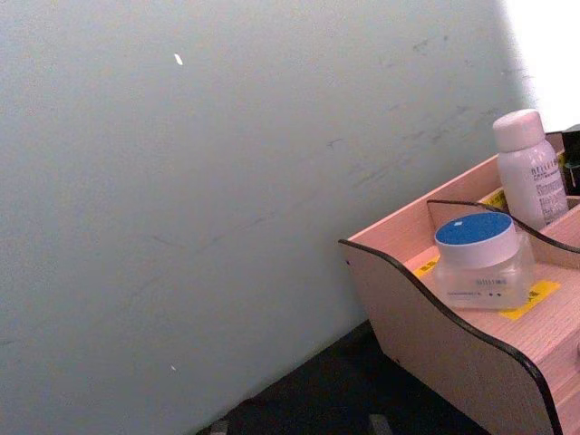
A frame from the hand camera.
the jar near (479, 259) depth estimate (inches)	13.8
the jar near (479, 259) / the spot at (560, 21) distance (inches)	19.6
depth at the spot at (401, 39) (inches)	19.8
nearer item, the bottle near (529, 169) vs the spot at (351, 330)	bottle near (529, 169)
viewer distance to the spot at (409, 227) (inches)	18.4
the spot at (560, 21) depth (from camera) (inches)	22.9
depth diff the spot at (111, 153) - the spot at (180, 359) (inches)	-2.4
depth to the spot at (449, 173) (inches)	22.2
